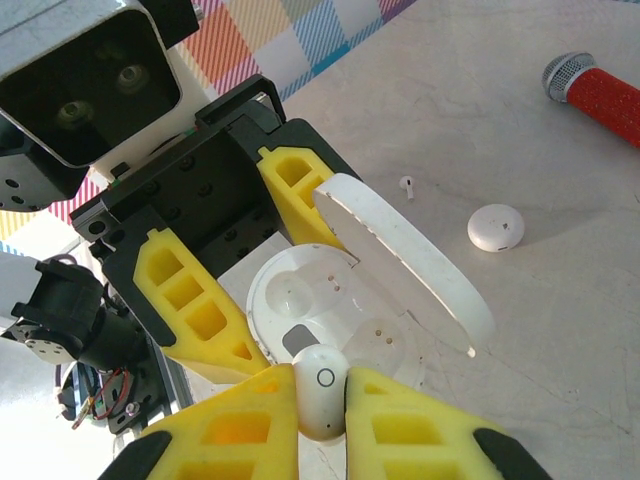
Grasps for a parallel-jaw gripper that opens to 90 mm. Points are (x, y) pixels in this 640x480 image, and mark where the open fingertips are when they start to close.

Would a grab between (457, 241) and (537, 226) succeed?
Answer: Yes

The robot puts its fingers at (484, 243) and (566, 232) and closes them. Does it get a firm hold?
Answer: No

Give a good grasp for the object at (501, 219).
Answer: [[458, 236], [536, 229]]

